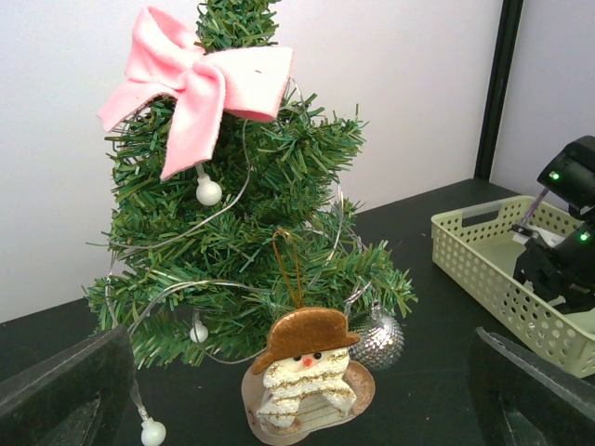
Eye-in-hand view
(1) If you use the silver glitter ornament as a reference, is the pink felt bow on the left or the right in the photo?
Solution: left
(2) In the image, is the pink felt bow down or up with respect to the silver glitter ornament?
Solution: up
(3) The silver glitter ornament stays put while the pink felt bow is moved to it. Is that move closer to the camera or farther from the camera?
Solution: farther
